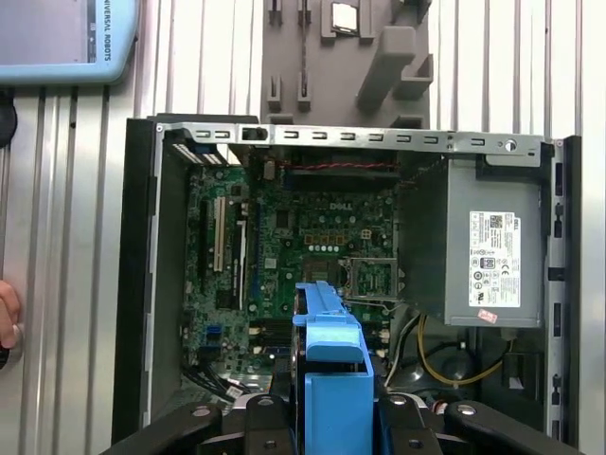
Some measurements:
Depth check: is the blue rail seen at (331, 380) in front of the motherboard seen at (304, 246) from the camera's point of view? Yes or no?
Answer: Yes.
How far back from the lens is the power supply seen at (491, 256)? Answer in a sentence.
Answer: I'd estimate 305 millimeters.
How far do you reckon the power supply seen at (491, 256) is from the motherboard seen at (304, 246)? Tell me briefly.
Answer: roughly 206 millimeters
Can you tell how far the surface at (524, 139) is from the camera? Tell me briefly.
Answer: Roughly 296 millimeters from the viewpoint.
